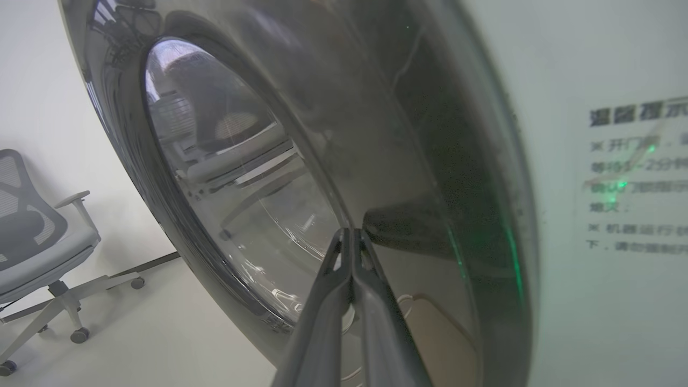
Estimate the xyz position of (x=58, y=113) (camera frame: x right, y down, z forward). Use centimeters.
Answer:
(-141.1, -38.8, 122.3)

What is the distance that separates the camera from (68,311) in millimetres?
1180

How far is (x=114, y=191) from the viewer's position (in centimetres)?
139.7

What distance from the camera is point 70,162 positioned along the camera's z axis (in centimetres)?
131.9

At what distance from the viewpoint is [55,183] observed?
1347mm

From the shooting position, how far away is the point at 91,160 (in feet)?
4.35

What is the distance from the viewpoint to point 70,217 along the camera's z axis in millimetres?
1368

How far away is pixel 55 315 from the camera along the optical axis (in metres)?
1.20

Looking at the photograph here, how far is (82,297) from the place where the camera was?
1.34 meters

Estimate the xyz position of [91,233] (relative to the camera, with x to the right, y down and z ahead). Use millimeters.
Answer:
(-1217, 197, 1216)

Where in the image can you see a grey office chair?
(31, 236)
